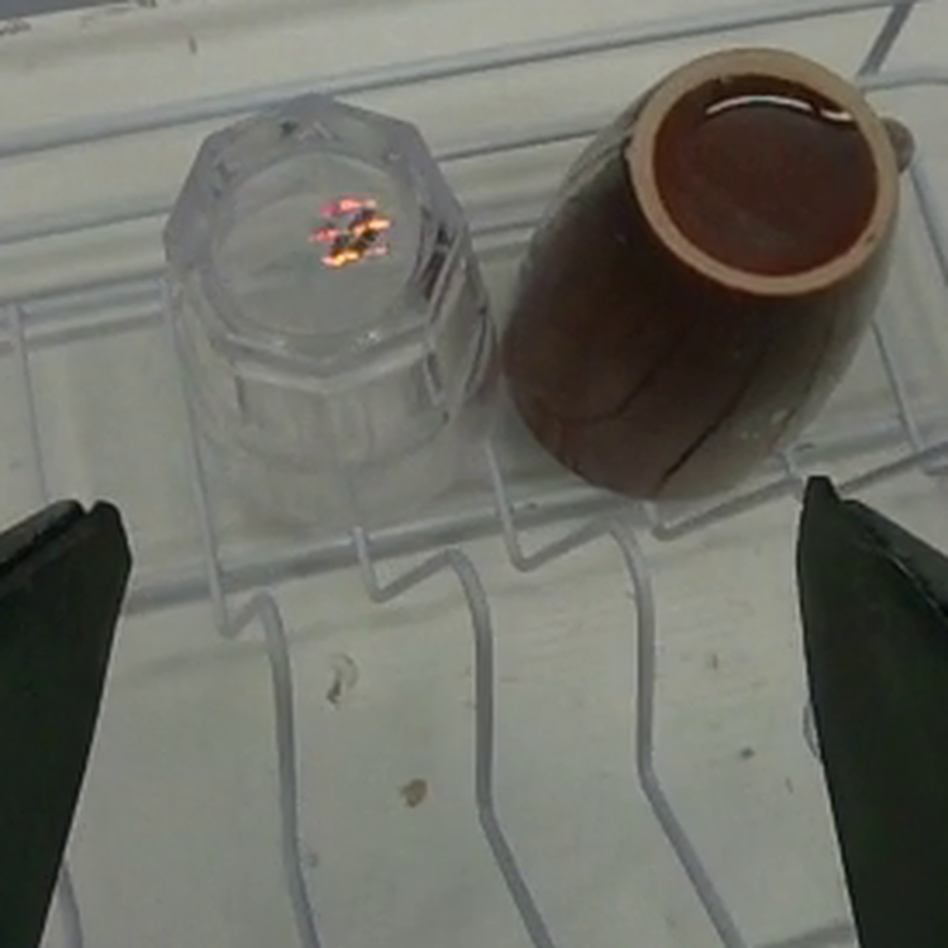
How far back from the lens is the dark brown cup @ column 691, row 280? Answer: I'd estimate 199 mm.
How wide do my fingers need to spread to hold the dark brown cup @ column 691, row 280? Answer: Maybe 54 mm.
